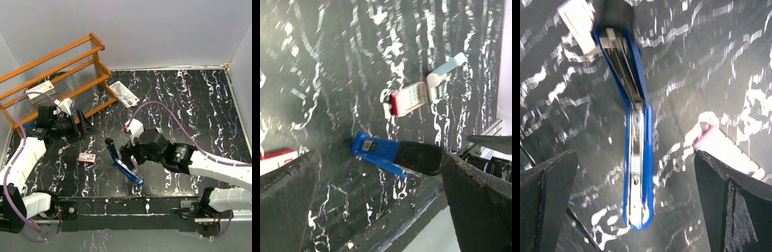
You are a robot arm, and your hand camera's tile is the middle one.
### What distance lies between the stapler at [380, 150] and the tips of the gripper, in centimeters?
about 11.6 centimeters

